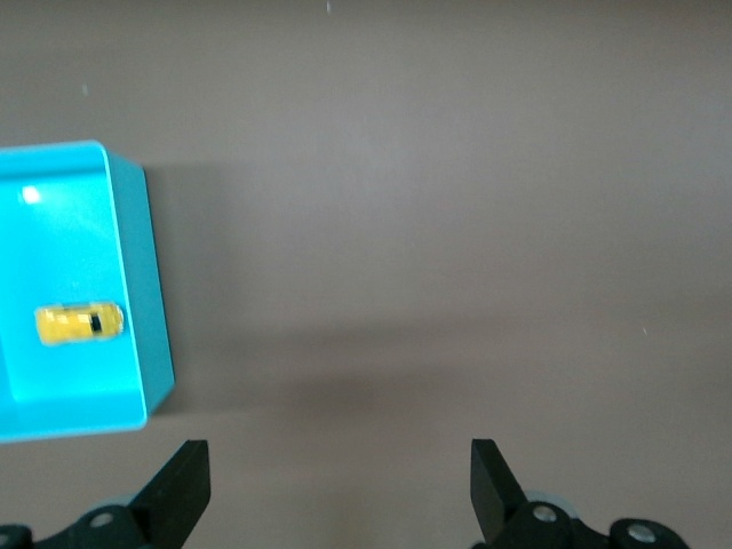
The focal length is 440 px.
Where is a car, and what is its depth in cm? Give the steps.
Location: (77, 324)
Opposite edges: (78, 305), (81, 339)
Apparent span = sqrt((81 - 78)^2 + (339 - 305)^2) = 34 px
True span: about 4.4 cm
Depth = focal length * true span / apparent span = 440 * 4.4 / 34 = 56.9 cm
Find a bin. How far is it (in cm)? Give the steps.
Location: (144, 287)
Opposite edges: (63, 144), (90, 433)
Apparent span = sqrt((90 - 63)^2 + (433 - 144)^2) = 290 px
True span: about 33.1 cm
Depth = focal length * true span / apparent span = 440 * 33.1 / 290 = 50.2 cm
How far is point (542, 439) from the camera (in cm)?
63.5
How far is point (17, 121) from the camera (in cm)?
56.1
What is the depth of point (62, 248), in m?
0.582
